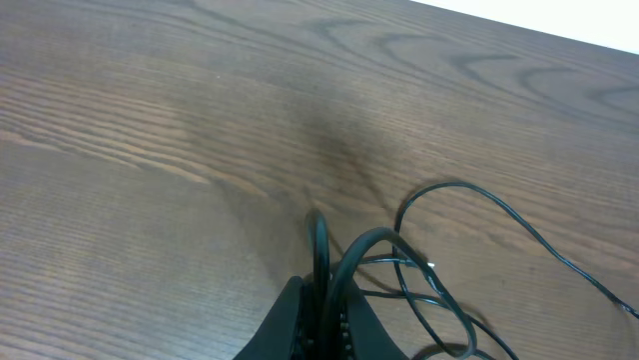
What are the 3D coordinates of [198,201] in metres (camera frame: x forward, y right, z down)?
(0.328, -0.126, 0.021)

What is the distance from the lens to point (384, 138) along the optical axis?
384 mm

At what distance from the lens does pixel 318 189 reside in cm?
34.9

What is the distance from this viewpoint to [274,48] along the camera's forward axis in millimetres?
419

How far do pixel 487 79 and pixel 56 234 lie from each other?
0.53 meters

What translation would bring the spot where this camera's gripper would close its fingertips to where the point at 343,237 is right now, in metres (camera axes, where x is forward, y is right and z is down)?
(0.236, 0.023, 0.024)

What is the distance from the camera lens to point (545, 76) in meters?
0.46

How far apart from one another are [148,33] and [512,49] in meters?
0.50

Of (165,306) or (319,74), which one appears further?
(319,74)

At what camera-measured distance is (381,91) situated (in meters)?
0.41

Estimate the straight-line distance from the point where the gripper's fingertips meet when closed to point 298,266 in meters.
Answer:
0.23

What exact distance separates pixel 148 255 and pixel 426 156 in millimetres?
312

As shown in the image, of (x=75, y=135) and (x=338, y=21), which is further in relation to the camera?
(x=338, y=21)

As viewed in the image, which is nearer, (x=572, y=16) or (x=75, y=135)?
(x=75, y=135)

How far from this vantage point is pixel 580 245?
35.9 cm

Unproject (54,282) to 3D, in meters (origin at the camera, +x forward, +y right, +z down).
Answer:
(0.285, -0.238, 0.091)

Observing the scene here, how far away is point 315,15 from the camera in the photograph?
0.45 m

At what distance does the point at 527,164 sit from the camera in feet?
1.29

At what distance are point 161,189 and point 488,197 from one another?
0.35 meters

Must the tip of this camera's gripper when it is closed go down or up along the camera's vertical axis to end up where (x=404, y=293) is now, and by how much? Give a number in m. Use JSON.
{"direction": "down", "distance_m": 0.077}

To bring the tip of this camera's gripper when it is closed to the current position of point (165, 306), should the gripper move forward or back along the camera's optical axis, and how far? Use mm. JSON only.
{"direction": "forward", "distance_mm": 193}

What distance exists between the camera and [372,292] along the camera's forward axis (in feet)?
1.03

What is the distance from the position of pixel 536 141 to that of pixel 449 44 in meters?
0.18

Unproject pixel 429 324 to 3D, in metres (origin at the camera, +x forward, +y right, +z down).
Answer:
(0.308, 0.103, 0.137)

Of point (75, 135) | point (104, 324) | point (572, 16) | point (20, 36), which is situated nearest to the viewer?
point (104, 324)

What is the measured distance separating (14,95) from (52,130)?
0.06m

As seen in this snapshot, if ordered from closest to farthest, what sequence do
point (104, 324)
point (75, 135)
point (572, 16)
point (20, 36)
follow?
point (104, 324), point (75, 135), point (20, 36), point (572, 16)
